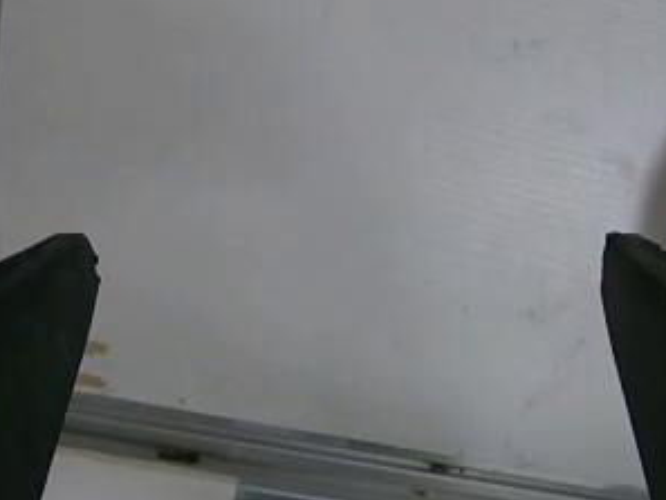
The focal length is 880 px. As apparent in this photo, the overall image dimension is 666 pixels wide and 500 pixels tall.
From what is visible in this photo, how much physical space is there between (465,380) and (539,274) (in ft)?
0.21

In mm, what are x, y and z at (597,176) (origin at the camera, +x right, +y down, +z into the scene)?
(112, -31, 366)

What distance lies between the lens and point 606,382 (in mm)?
422

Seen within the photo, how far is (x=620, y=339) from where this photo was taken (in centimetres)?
13.8

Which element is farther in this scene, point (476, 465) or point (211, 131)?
point (476, 465)

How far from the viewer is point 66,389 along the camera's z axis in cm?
14.1

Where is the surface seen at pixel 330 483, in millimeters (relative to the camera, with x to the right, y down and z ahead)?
(-1, 116, 454)

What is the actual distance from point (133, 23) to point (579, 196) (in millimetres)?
197

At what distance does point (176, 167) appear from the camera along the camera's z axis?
0.37m

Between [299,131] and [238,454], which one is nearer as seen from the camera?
[299,131]

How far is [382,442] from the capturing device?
1.444 ft

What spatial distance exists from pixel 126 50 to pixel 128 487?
0.22m

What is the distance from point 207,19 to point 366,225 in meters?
0.11

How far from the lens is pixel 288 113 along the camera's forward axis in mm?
354

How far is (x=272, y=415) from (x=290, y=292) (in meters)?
0.07

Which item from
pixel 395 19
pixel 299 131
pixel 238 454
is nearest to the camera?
pixel 395 19

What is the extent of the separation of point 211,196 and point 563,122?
0.493 ft

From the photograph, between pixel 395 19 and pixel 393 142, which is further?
pixel 393 142

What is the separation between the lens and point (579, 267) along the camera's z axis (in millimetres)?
389

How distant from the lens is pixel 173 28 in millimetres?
337

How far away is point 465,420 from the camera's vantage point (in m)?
0.43

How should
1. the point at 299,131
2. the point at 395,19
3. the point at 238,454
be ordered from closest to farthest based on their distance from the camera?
the point at 395,19 < the point at 299,131 < the point at 238,454

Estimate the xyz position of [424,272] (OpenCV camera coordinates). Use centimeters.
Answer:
(4.1, 0.9, 39.1)
